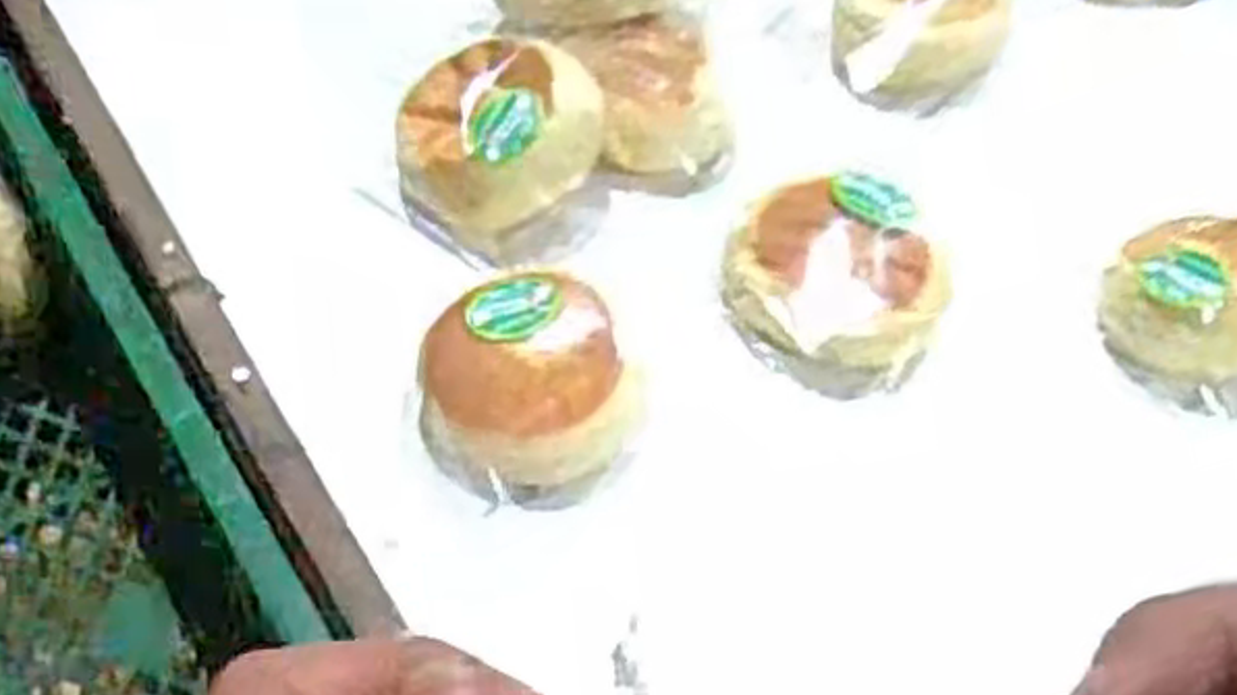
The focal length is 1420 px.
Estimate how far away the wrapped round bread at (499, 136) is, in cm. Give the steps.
Edge pixels: (499, 36), (499, 264)
Real size ≈ 10.4 cm
Apparent size = 264 - 36 = 228 px
Depth = focal length × real size / apparent size = 1420 × 10.4 / 228 = 64.8 cm
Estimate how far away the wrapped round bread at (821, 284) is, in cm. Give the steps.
Edge pixels: (719, 284), (951, 284)
Real size ≈ 9.9 cm
Apparent size = 951 - 719 = 232 px
Depth = focal length × real size / apparent size = 1420 × 9.9 / 232 = 60.6 cm
